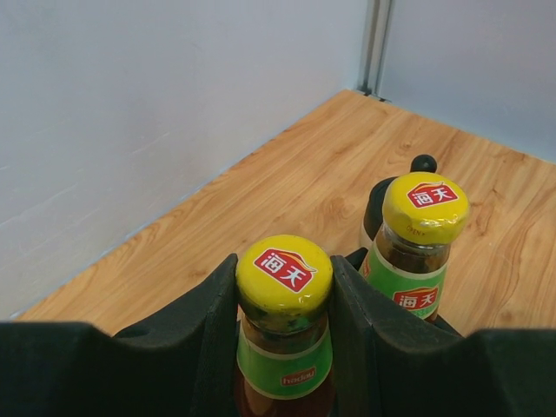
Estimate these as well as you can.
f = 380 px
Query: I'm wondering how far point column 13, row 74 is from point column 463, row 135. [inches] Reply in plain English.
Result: Between point column 463, row 135 and point column 13, row 74, the distance is 19.8 inches.
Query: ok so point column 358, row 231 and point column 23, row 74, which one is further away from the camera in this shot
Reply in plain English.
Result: Of point column 358, row 231 and point column 23, row 74, the one farther from the camera is point column 358, row 231.
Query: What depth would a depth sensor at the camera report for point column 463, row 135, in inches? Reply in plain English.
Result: From the viewpoint of this photo, point column 463, row 135 is 20.1 inches away.
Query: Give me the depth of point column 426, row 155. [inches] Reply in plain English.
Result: The distance from the camera to point column 426, row 155 is 9.3 inches.
